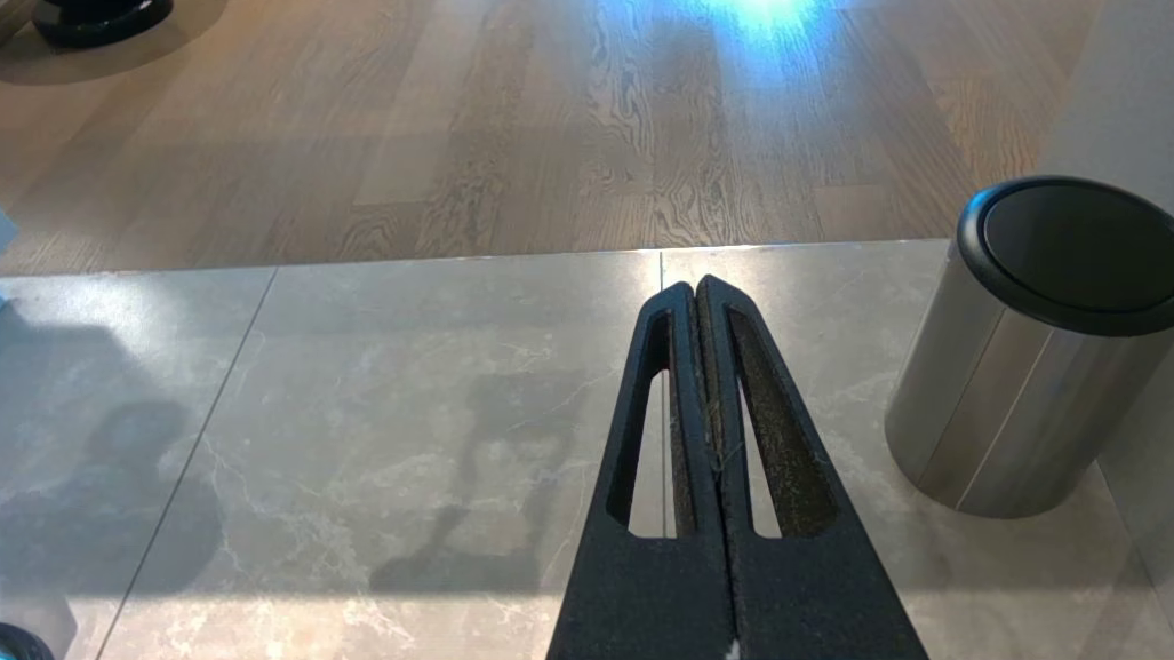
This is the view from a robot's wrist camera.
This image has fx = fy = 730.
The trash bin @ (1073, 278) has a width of 20.2cm.
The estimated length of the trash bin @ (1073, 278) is 33.7cm.
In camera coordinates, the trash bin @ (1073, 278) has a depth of 57.2cm.
